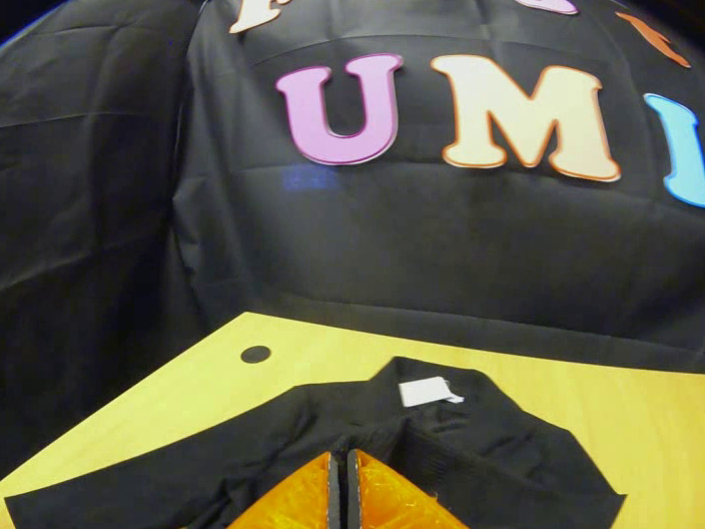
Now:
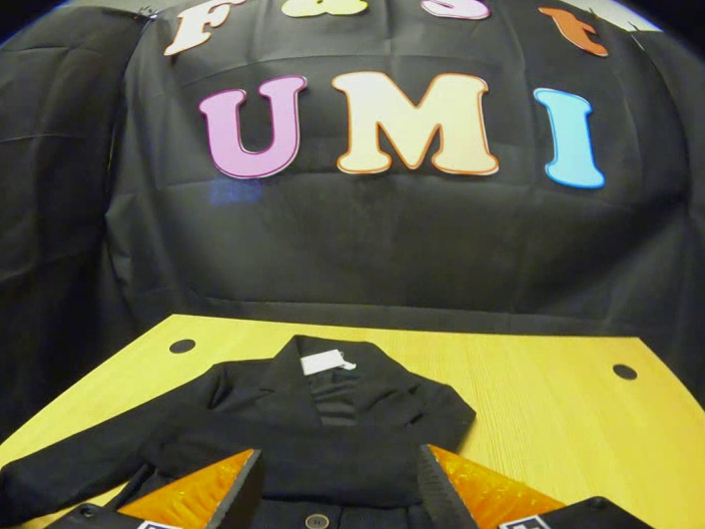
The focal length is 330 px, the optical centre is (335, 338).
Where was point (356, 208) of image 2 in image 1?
[460, 207]
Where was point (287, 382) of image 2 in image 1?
[384, 415]
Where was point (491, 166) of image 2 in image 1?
[613, 173]
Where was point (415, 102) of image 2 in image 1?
[527, 92]
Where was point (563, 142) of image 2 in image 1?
[678, 154]
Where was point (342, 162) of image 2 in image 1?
[449, 153]
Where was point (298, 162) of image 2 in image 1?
[396, 150]
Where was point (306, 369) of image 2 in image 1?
[406, 399]
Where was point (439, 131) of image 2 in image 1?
[556, 128]
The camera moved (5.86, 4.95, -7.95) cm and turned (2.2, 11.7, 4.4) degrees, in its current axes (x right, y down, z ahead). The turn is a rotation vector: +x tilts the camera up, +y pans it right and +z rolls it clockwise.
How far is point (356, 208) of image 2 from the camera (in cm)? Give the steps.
In image 1: (460, 207)
Lens distortion: too large to triangulate
Depth ≈ 70.0 cm
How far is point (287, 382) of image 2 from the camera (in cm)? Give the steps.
In image 1: (384, 415)
Lens distortion: too large to triangulate
Depth ≈ 46.6 cm
